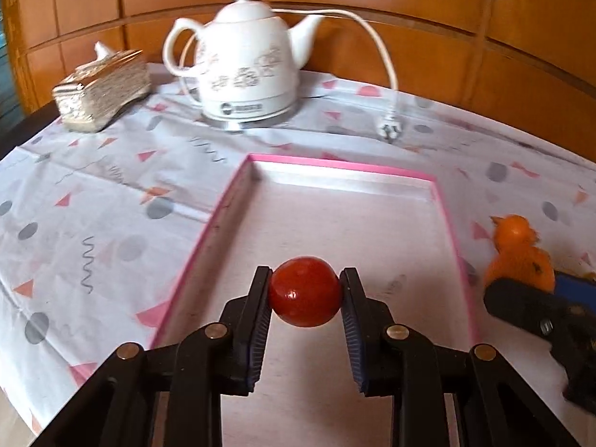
If this scene were split into depth-ordered layers for compositing, would the layer for the small red tomato at (305, 290) sit below the layer for the white kettle?
no

If you had to point to where the tissue box at (101, 91) isn't, would you point right or left of centre?
right

Sliding the camera sideways to get the tissue box at (101, 91) out of the shot quickest, which way should it move, left or right?
right

